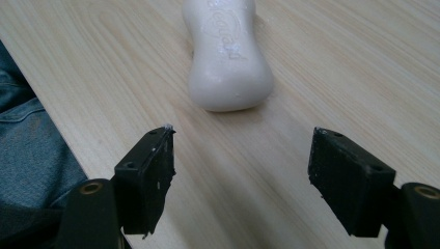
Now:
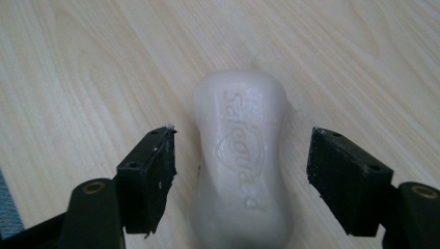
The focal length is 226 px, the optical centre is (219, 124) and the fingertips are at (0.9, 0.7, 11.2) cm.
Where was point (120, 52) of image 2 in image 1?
[121, 0]
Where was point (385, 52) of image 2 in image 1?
out of view
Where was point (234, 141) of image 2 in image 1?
[216, 21]
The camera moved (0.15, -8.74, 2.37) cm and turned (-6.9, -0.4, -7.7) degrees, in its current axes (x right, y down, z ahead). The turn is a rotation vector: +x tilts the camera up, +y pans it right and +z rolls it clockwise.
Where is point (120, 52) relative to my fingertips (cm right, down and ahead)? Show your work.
Same point in image 1: (121, 0)
Lens distortion: small
Without the rotation = (121, 0) rotated by (6.9, 0.4, 7.7) degrees = (136, -51)
Shift in y = -51 - 52 = -103 px
Pixels from centre = -51 - 124 = -175 px
Depth = (focal length × move down - pixels from centre × move ahead) / shift = (226 × (-8.74) - (-175) × 2.37) / (-103) = (-1975.24 - (-414.75)) / (-103) = -1560.49 / (-103) = 15.2 cm
Right of the camera = (x - centre x) × depth / focal length = (120 - 219) × 15.2 / 226 = -6.7 cm
Down from the camera = (y - centre y) × depth / focal length = (52 - 124) × 15.2 / 226 = -4.8 cm
Offset = (right, down, depth) - fingertips = (-6.7, -4.8, 15.2) - (0.9, 0.7, 11.2) = (-7.6, -5.5, 4.0) cm
Would closing now pinch that exact spot? no
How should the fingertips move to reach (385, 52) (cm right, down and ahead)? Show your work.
Same point in image 1: out of view, so can't triangulate
Depth by eye ≈ 15.6 cm
Right of the camera = (x - centre x) × depth / focal length = (385 - 219) × 15.6 / 226 = 11.5 cm
Down from the camera = (y - centre y) × depth / focal length = (52 - 124) × 15.6 / 226 = -5.0 cm
Offset = (right, down, depth) - fingertips = (11.5, -5.0, 15.6) - (0.9, 0.7, 11.2) = (10.6, -5.7, 4.4) cm
Would closing now pinch that exact spot? no
